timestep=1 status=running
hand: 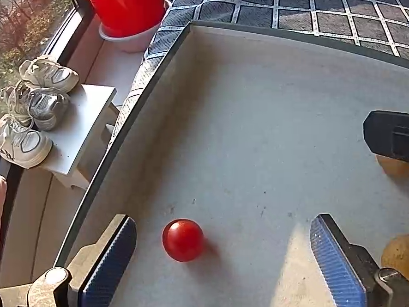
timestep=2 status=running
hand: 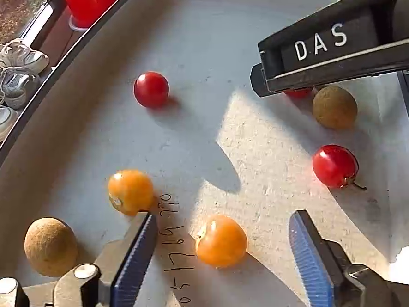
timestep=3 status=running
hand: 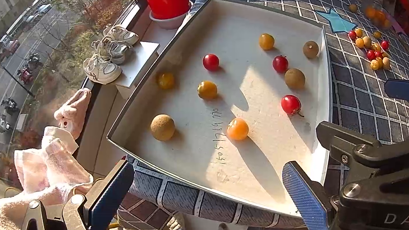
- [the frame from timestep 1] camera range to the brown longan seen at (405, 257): 11 cm
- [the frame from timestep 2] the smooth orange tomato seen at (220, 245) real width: 2 cm
